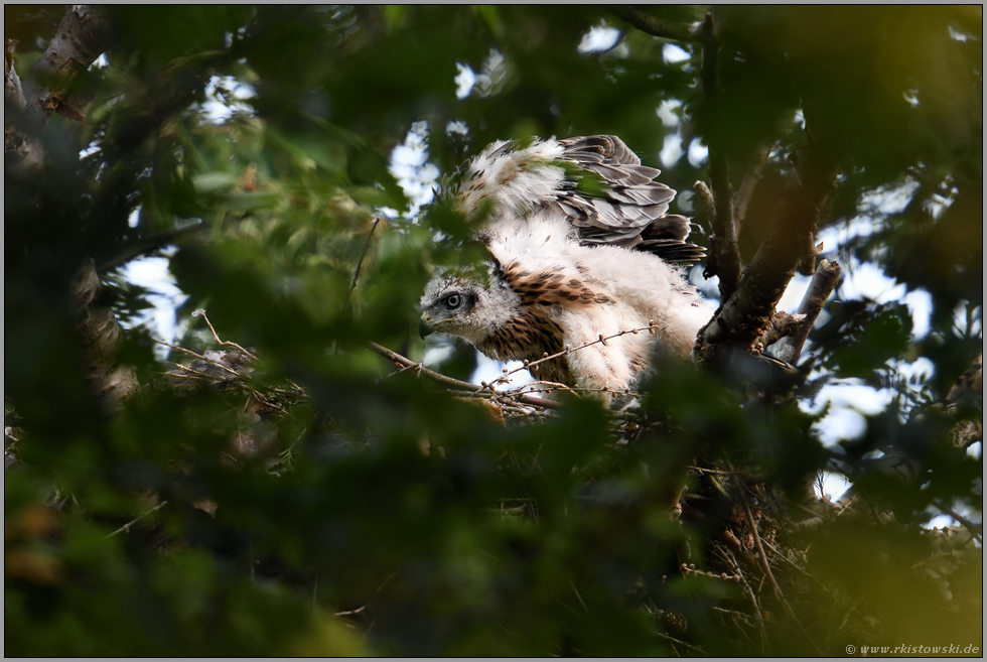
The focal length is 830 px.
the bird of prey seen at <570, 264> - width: 229 mm
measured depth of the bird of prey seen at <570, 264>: 772 mm
